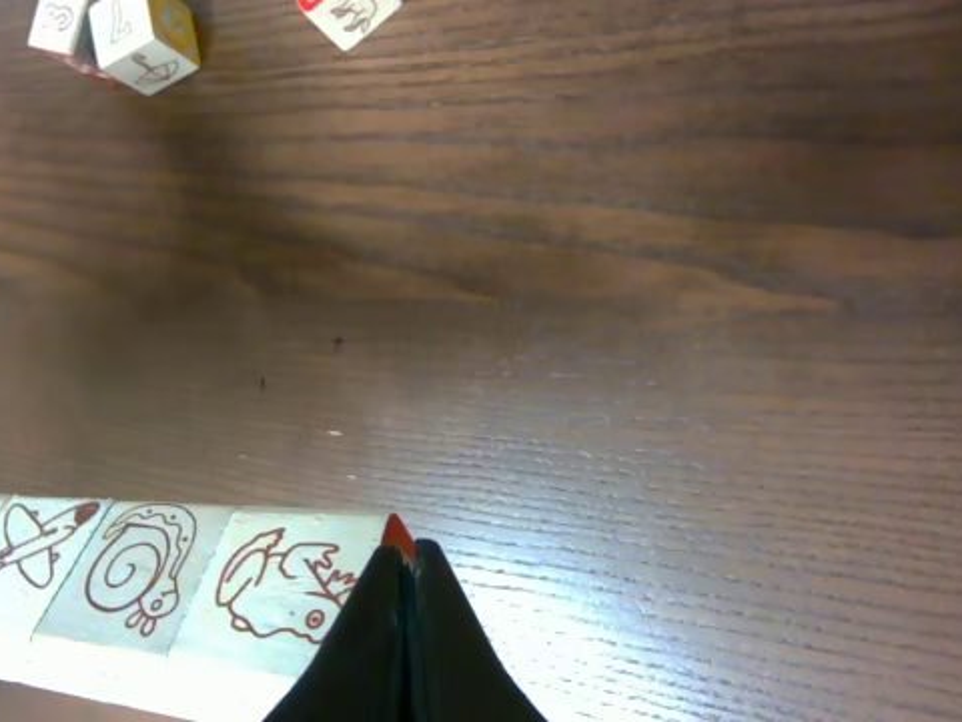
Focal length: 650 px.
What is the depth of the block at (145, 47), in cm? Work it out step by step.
True size: about 4.0 cm
Opposite edges: (95, 47), (197, 47)
Size in pixels = 197 - 95 = 102 px
Distance = focal length * true size / size in pixels = 650 * 4.0 / 102 = 25.5 cm
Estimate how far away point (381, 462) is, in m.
0.239
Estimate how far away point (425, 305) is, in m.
0.234
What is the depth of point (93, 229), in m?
0.302
